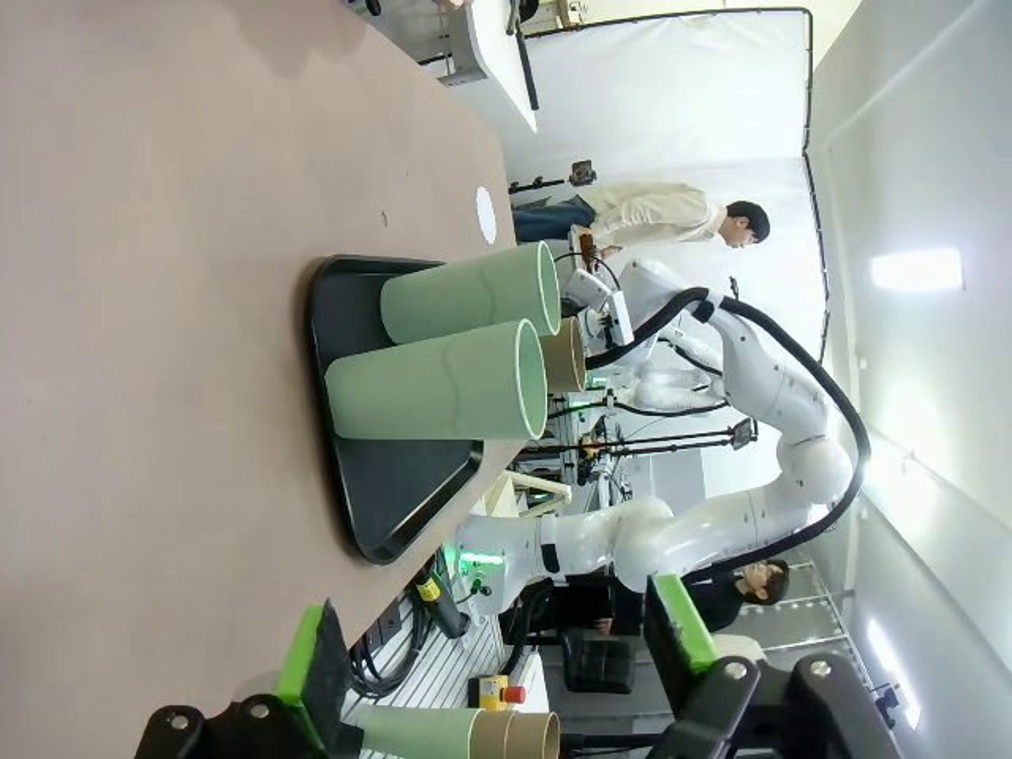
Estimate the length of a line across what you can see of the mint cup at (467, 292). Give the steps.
Physical span ~ 15.9 cm
Edges: (379, 298), (556, 287)
Span in pixels = sqrt((556 - 379)**2 + (298 - 287)**2) = 177 px
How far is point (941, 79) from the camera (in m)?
2.10
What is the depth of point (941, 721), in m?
2.19
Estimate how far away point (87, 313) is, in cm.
21.7
